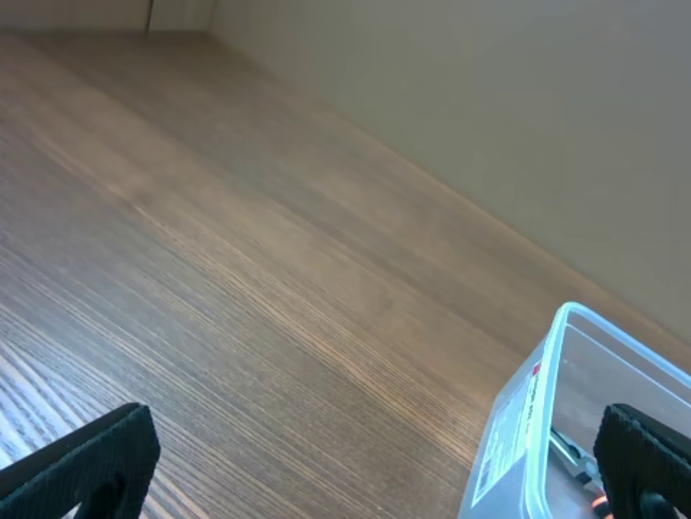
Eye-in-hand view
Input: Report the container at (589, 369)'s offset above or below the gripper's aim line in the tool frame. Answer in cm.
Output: down 14.2cm
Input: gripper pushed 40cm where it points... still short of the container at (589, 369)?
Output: no
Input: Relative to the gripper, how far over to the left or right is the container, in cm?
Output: right 14.7cm
